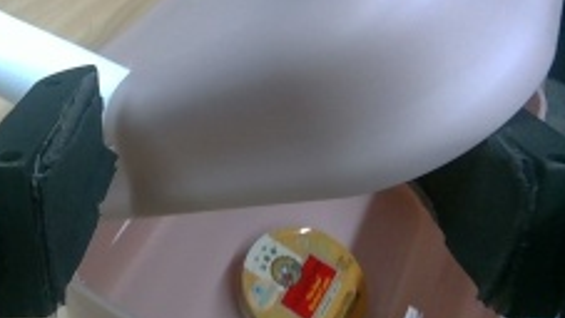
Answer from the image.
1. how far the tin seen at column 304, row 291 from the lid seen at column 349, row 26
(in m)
0.245 m
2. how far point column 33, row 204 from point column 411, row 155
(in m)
0.055 m
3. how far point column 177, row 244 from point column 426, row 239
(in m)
0.155 m
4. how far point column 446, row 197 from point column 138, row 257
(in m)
0.249 m
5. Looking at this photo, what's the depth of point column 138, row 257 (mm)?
314 mm
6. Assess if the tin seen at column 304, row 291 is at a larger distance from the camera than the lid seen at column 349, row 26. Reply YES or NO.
YES
